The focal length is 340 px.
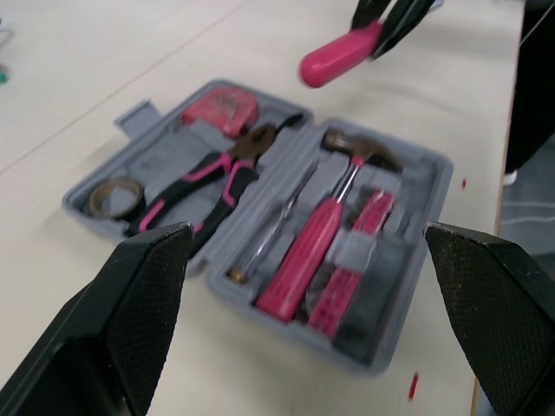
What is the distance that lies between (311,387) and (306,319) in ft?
0.123

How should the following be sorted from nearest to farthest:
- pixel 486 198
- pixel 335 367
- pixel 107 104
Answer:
pixel 335 367 → pixel 486 198 → pixel 107 104

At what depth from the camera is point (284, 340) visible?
8.25 inches

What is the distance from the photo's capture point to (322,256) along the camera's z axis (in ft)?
0.773

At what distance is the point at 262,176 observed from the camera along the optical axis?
0.902 ft

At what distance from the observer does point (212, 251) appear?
230mm

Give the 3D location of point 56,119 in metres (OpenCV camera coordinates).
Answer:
(-0.220, -0.087, 0.339)

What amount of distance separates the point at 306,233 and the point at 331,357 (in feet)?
0.274

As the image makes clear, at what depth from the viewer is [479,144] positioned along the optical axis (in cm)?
33.8

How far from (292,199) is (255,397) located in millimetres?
137

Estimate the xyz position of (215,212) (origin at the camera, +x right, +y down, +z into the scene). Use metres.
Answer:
(-0.045, 0.005, 0.250)

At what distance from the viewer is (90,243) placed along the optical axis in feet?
0.807

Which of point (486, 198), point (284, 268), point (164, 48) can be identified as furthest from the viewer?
point (164, 48)

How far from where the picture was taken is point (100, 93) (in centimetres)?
36.8

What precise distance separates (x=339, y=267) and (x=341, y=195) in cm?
6.6

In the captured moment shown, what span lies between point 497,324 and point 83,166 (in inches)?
12.49

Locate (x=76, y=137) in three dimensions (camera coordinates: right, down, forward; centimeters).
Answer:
(-18.9, -6.5, 32.1)

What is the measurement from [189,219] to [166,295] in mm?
177

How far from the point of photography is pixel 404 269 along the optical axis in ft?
0.748

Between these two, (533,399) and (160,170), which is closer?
(533,399)

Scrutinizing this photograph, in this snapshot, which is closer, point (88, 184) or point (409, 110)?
point (88, 184)

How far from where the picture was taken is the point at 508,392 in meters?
0.066

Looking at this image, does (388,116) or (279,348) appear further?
(388,116)
